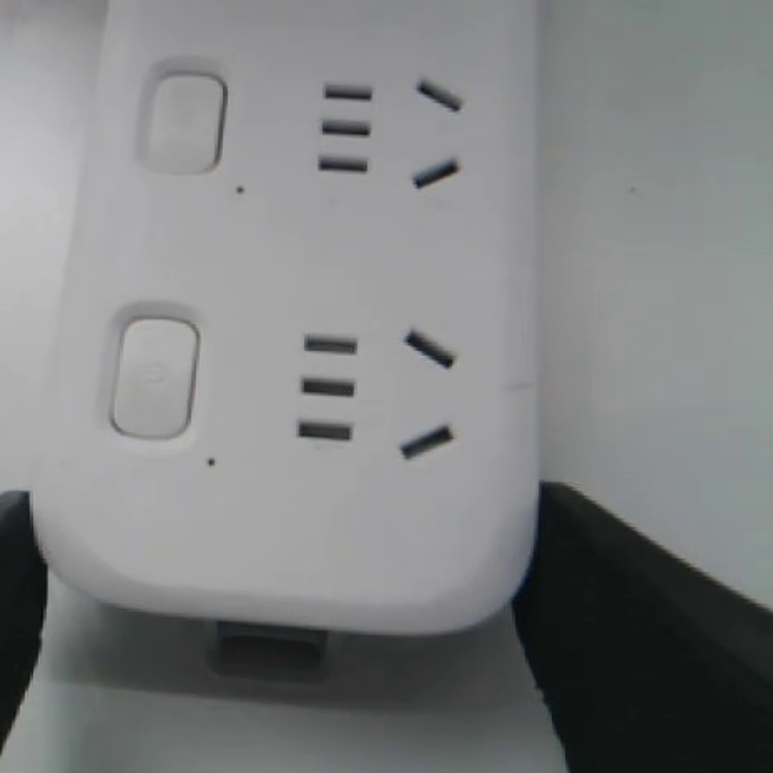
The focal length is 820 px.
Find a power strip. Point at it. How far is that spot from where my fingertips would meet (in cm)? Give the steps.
Where the fingertips would meet: pixel (285, 579), depth ~ 12.0 cm
Power strip: pixel (290, 436), depth ~ 10.3 cm
Ahead = object depth - fingertip depth = 10.3 - 12.0 = -1.7 cm
Right of the fingertips ~ 0.0 cm
Down from the fingertips ~ -2.2 cm
Distance = sqrt(ahead**2 + right**2 + down**2) = sqrt((-1.7)**2 + 0.0**2 + (-2.2)**2) = 2.8 cm
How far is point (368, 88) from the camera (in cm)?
11.8
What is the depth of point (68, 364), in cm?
10.7
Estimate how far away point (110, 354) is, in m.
0.107
